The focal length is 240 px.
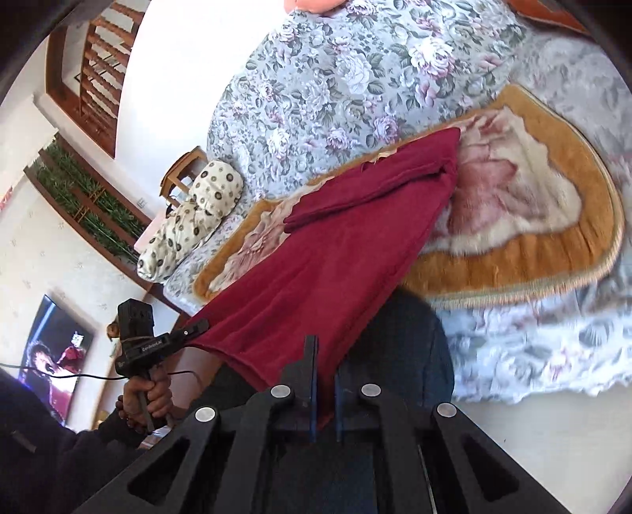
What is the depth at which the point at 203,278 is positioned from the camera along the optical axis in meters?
0.769

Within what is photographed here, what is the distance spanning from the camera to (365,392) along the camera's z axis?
82mm

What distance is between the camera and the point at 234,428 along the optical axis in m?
0.068

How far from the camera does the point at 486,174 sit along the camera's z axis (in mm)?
242

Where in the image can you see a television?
(51, 356)

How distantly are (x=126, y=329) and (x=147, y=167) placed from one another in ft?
6.650

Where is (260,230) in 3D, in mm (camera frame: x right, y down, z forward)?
(-191, -166, 787)

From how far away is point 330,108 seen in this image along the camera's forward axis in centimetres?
58.7

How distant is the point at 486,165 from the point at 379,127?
15.49 inches

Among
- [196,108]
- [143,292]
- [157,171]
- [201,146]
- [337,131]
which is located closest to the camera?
[337,131]

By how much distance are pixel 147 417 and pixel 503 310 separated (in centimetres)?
49.3

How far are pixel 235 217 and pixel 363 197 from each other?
0.714m

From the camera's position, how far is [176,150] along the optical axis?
53.46 inches

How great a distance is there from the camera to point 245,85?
0.647 meters

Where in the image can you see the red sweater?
[336, 253]

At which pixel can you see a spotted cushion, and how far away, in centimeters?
(194, 218), 81.9 centimeters

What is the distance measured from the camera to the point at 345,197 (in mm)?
385

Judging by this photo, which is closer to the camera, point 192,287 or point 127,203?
point 192,287

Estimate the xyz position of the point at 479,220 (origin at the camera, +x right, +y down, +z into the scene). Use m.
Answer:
(0.177, -0.065, 0.219)

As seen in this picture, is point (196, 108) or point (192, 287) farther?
point (196, 108)
